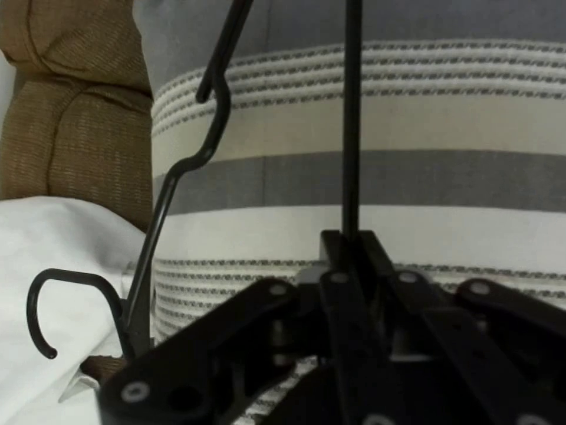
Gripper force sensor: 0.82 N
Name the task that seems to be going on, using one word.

Hanging

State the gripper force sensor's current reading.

0.82 N

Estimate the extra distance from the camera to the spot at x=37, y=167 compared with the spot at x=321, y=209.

16.3 cm.

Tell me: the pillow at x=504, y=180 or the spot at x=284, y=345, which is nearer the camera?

The spot at x=284, y=345.

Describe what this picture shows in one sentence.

A black gripper holds a dark wire or rod, which looks like part of a clothes hanger, in front of a striped cushion, with brown woven upholstery and white fabric to the left.

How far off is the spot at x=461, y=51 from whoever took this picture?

17.4 cm.

